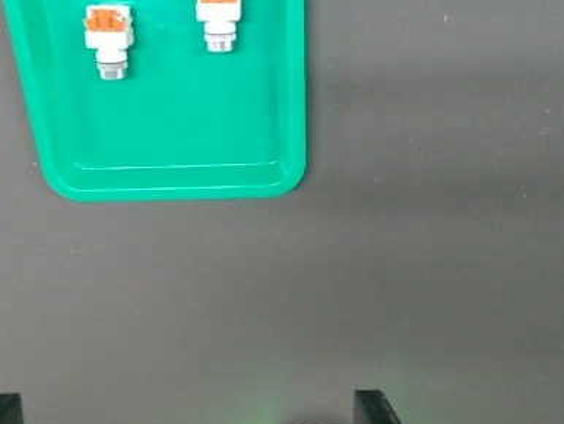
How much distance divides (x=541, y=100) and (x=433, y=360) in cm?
31.9

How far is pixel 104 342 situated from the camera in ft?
2.262

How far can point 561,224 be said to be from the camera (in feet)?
1.984

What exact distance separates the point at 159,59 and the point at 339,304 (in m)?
0.333

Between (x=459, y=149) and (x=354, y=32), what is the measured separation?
15.5 cm

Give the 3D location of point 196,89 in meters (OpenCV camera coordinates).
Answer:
(-0.084, -0.118, 0.544)

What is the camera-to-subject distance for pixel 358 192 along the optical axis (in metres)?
0.592

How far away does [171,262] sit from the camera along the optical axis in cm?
63.4

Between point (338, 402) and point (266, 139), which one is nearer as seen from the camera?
point (266, 139)

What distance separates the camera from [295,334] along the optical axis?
67.5 centimetres

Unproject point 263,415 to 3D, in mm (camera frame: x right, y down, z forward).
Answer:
(-25, 266, 737)

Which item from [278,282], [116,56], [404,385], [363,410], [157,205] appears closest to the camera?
[363,410]

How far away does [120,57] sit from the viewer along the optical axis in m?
0.503

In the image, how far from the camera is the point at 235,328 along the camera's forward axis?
0.674m

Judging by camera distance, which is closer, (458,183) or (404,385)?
(458,183)

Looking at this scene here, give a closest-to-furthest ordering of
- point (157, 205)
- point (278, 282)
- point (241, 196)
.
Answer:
1. point (241, 196)
2. point (157, 205)
3. point (278, 282)

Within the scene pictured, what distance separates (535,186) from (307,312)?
0.273 meters

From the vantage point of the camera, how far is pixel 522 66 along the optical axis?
0.532 m

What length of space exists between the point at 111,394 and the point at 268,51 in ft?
1.595

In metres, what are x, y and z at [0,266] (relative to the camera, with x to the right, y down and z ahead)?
(-0.334, 0.065, 0.642)

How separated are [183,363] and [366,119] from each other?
375 mm

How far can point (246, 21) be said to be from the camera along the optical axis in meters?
0.516
